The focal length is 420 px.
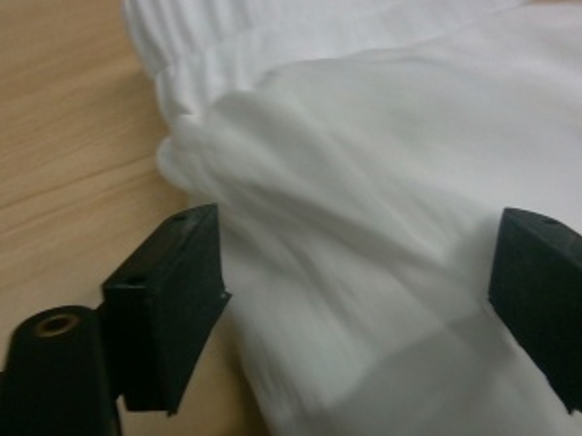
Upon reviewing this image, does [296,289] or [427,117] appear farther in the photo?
[427,117]

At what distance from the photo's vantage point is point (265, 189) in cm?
11.8

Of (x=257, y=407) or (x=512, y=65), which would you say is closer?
(x=257, y=407)

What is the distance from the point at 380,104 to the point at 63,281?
11.7 cm

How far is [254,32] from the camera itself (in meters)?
0.169

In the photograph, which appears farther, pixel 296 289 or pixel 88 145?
pixel 88 145

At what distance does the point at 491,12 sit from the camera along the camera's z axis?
0.186 meters

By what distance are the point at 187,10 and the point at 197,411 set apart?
0.143 meters

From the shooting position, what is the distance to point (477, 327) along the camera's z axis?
99 millimetres

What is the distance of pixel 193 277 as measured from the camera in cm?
8.3

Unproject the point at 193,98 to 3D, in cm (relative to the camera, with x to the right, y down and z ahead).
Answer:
(-3.2, -4.0, 14.5)

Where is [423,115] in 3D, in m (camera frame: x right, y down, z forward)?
(0.048, -0.037, 0.149)

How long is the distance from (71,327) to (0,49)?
0.493 ft

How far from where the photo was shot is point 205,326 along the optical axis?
0.291 feet

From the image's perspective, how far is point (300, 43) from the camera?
0.168m

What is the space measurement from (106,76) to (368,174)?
109 millimetres

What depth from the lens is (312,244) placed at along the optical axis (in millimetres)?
113

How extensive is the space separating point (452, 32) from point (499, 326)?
0.135 metres

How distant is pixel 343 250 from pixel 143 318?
0.058 metres

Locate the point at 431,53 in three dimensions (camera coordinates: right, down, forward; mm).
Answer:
(57, -67, 169)

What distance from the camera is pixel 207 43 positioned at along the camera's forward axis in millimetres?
164
